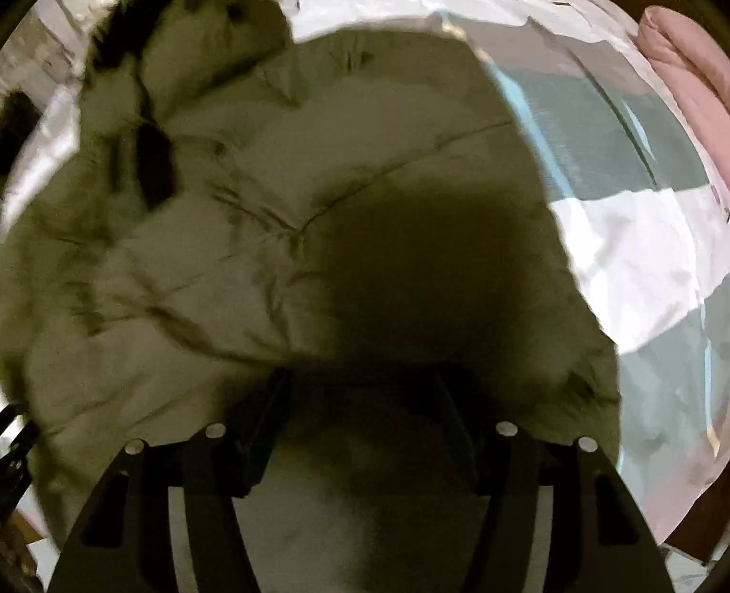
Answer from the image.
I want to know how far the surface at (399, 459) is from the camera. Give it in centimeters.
11.7
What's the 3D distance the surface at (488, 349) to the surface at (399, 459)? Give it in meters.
0.064
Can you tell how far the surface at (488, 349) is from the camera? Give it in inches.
4.9
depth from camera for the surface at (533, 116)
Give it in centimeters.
16.5
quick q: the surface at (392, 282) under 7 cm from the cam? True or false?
false
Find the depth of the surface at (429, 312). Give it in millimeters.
131
